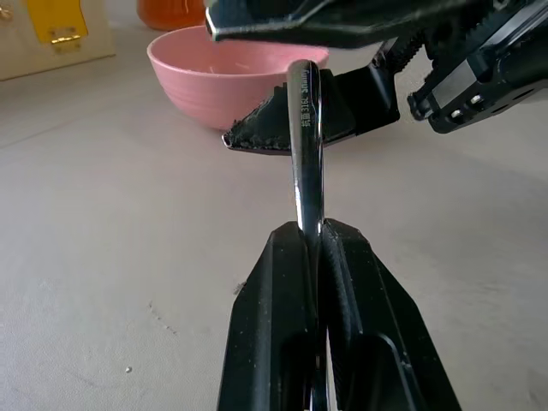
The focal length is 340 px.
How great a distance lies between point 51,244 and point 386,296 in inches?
6.91

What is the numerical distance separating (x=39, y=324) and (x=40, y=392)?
30 millimetres

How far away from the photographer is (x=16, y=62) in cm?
31.7

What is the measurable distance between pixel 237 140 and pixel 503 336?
133 mm

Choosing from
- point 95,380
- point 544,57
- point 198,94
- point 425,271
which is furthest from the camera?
point 198,94

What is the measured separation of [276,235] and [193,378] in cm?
7.6

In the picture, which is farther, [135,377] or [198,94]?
[198,94]

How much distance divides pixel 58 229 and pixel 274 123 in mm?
136

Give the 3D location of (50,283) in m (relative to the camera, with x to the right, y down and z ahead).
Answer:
(-0.105, 0.036, 0.156)

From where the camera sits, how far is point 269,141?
0.126 m

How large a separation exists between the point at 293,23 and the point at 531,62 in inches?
2.65

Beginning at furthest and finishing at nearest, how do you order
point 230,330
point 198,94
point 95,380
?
point 198,94 > point 95,380 > point 230,330

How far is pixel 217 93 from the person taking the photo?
205mm

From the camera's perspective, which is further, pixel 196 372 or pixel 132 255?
pixel 132 255

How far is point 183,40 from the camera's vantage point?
267 millimetres

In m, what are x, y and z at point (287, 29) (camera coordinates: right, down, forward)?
(0.003, -0.035, 0.066)

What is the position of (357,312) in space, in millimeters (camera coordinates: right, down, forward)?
(15, 19, 61)

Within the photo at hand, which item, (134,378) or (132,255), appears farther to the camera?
(132,255)

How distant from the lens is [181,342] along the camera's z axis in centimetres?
13.6

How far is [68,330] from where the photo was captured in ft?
0.456

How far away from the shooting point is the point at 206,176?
0.212 m

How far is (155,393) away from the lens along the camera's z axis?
0.121 meters

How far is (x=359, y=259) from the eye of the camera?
0.070 m
